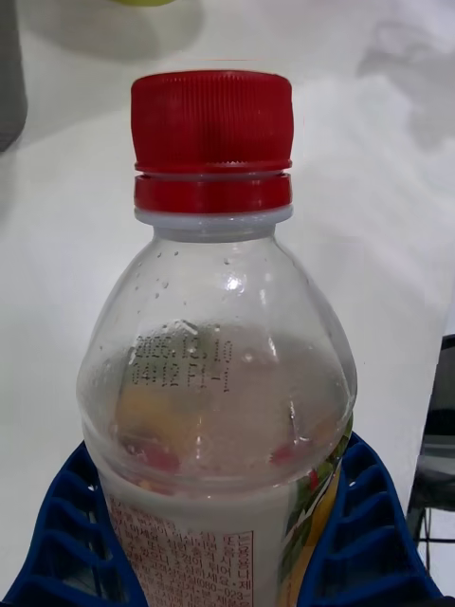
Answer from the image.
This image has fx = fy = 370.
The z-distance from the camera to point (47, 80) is 33.8 centimetres.
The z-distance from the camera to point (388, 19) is 54.9 centimetres.
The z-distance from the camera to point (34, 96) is 32.8 centimetres.
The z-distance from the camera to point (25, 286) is 26.7 centimetres.
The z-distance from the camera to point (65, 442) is 23.9 centimetres.
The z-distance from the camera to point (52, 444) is 23.7 centimetres.
